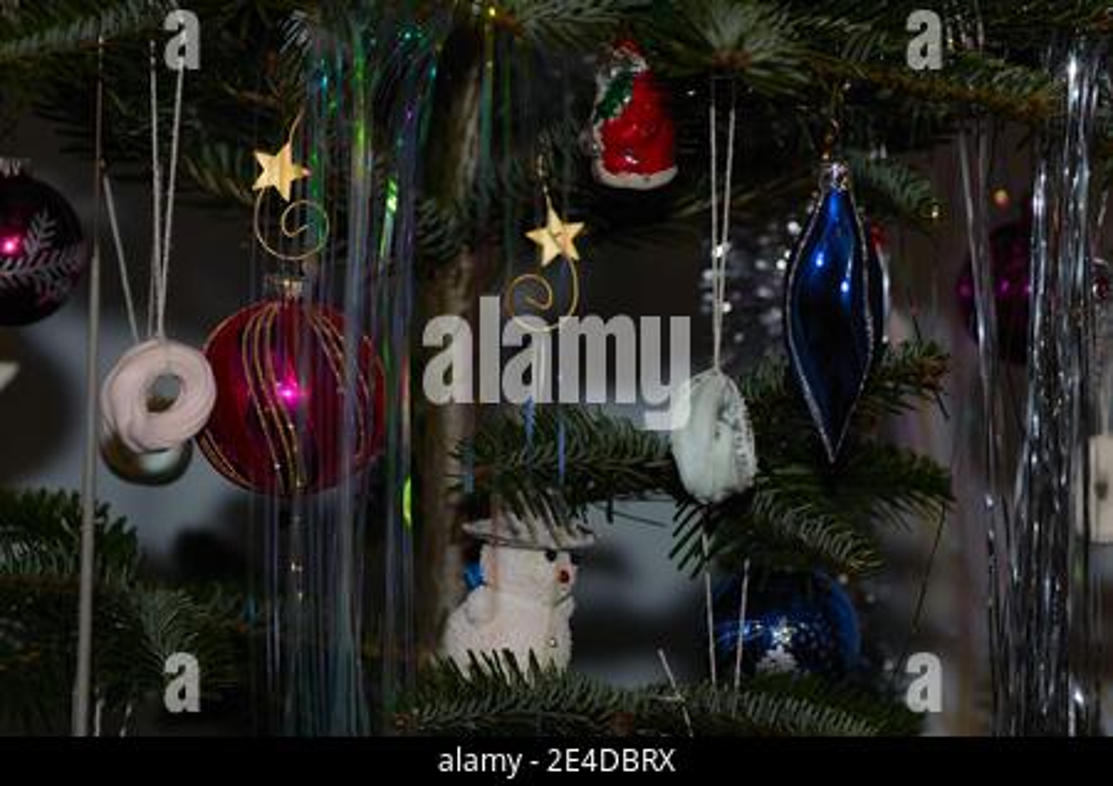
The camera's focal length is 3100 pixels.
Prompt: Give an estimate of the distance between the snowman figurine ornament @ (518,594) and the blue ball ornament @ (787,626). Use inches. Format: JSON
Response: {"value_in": 4.8}

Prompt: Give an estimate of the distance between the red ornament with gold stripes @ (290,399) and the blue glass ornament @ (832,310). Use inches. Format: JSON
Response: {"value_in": 8.1}

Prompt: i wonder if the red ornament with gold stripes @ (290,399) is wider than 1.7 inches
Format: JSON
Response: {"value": true}

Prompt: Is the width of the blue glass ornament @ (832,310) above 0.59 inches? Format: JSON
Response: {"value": true}

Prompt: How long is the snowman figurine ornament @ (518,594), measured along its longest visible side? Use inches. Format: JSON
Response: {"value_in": 2.6}

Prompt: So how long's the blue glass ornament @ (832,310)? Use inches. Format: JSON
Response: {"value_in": 4.4}

